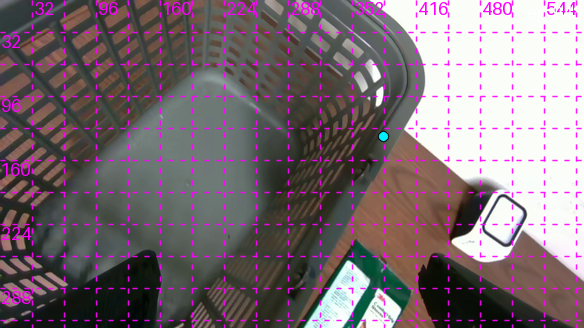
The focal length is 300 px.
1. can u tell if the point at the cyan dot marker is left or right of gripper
right
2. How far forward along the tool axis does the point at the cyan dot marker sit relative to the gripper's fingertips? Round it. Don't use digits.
sixteen centimetres
